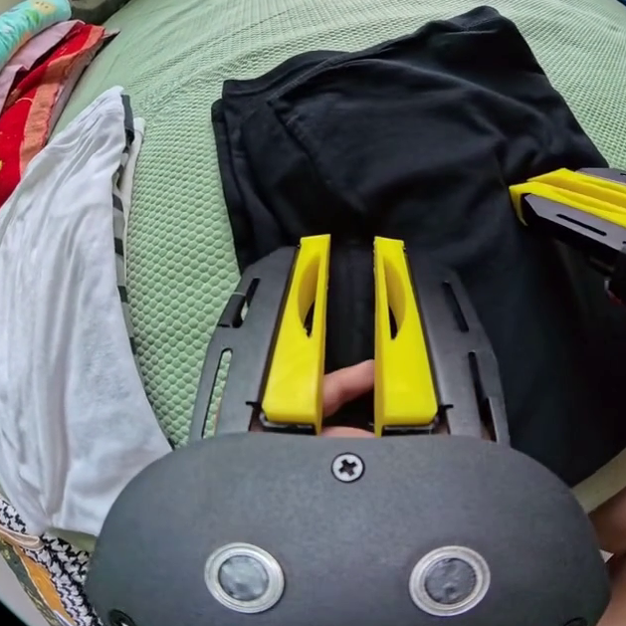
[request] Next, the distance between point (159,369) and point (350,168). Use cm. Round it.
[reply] 20 cm.
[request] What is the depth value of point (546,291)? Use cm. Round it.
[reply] 14 cm.
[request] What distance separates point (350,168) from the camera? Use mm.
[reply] 173 mm.
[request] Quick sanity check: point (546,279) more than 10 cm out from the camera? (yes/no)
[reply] Yes.
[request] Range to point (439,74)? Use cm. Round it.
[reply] 16 cm.
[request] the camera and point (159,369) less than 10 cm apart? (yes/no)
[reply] No.
